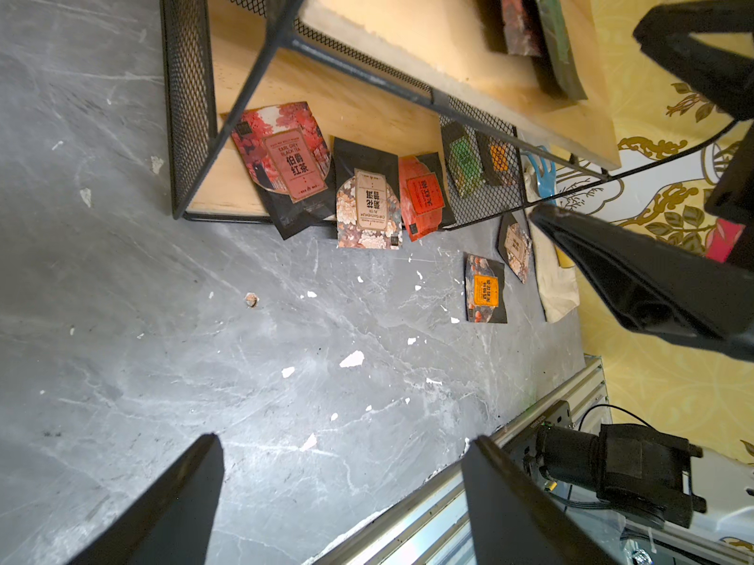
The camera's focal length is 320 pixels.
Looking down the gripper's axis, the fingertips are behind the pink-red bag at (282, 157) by 188 millimetres.
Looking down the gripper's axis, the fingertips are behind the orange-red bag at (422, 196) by 266 millimetres.
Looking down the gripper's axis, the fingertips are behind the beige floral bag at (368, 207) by 216 millimetres.
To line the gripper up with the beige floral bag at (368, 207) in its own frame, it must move 10 millimetres up.
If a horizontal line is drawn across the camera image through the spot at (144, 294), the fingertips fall below it.
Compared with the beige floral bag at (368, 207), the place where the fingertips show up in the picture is lower.
